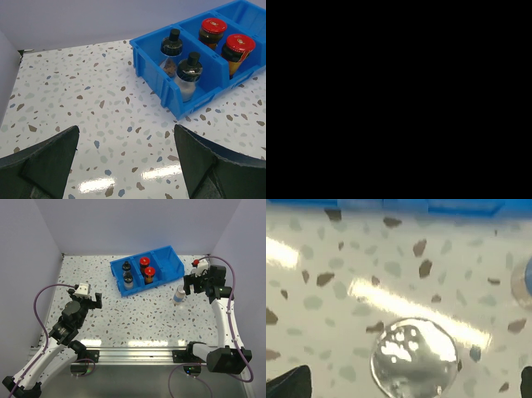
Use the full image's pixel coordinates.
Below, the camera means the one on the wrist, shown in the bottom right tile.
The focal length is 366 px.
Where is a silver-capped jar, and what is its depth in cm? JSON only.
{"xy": [413, 362], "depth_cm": 23.4}
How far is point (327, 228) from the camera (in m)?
0.38
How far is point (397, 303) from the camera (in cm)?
38.5
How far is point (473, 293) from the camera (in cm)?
39.1
